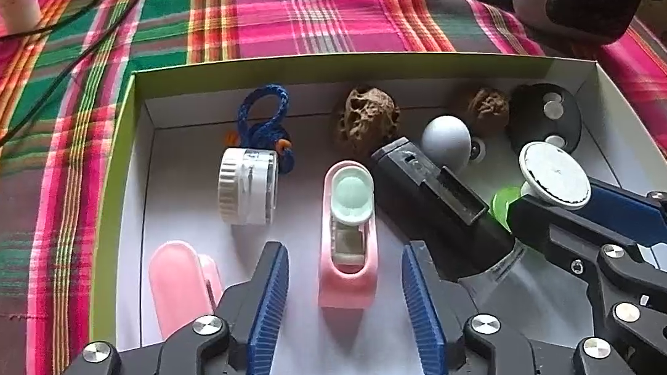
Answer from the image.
[INFO] true length of the pink gadget near <349, 244>: 5 cm
